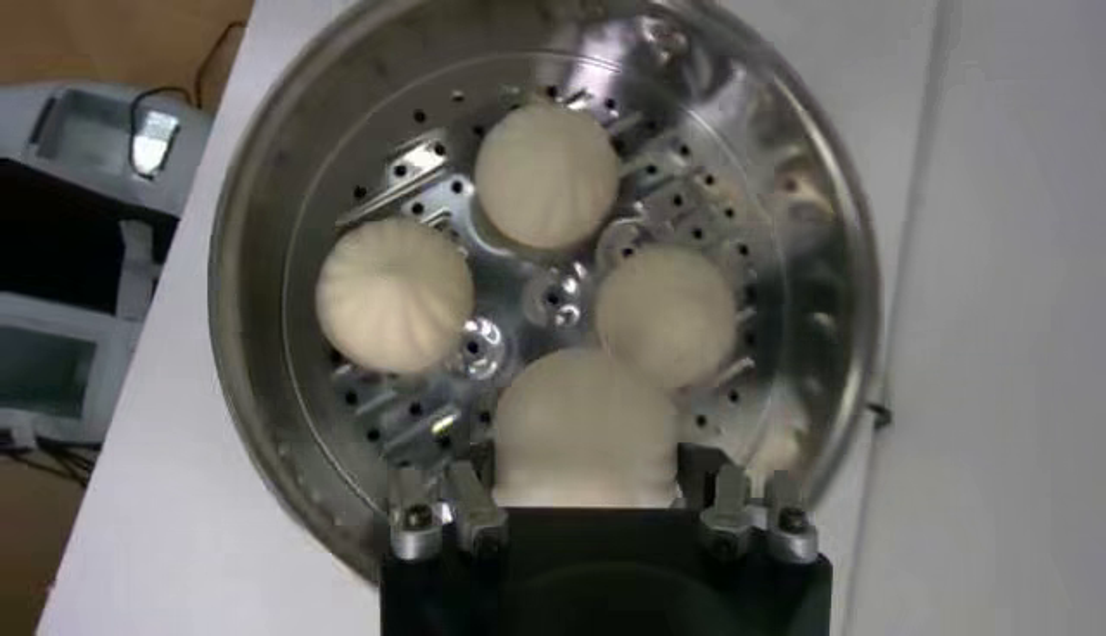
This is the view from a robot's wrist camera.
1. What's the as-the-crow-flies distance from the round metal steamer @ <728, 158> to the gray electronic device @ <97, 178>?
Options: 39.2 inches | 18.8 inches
39.2 inches
